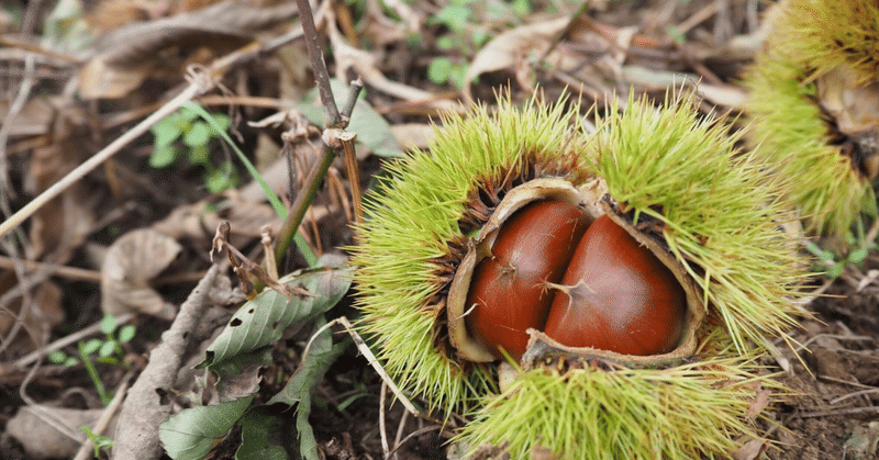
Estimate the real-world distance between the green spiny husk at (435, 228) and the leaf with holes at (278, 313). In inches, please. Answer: 2 inches
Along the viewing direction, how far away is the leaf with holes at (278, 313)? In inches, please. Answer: 7 inches
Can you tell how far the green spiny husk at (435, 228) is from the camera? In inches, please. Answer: 7 inches
